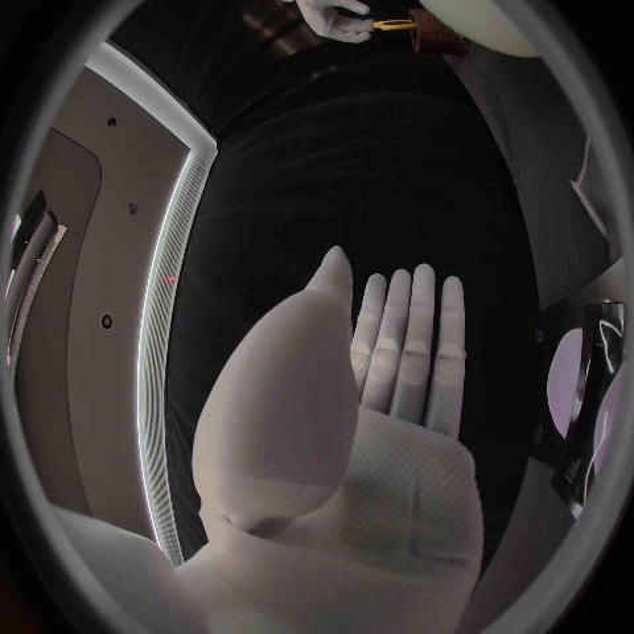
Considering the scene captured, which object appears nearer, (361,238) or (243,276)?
(361,238)

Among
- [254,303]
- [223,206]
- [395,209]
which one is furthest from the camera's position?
[223,206]

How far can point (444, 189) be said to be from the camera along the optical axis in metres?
0.438

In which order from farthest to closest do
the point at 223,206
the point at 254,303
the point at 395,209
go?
1. the point at 223,206
2. the point at 254,303
3. the point at 395,209

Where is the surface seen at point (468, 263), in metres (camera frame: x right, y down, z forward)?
(0.425, -0.121, 0.395)

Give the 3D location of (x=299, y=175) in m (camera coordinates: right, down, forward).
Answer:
(-0.082, -0.491, 0.684)

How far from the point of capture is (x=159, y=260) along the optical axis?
0.923m

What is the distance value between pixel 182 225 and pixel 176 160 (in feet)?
1.326

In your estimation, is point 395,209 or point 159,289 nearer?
point 395,209

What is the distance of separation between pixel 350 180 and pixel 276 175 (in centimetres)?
38.6

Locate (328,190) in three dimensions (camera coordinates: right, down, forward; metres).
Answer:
(0.038, -0.378, 0.611)

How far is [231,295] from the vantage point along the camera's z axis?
2.508 feet

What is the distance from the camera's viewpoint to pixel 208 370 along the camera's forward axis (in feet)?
2.582

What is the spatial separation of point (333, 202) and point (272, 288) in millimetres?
338

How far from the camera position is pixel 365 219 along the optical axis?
0.539m

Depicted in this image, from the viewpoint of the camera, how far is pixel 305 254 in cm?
61.6

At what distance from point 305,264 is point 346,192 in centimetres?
25.8

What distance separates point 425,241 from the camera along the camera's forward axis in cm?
45.3

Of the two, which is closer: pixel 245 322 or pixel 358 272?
pixel 358 272

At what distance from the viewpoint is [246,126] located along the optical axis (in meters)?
0.962

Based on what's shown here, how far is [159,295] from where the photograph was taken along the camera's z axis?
3.130 ft

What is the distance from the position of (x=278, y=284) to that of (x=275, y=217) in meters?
0.252

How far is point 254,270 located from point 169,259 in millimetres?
834
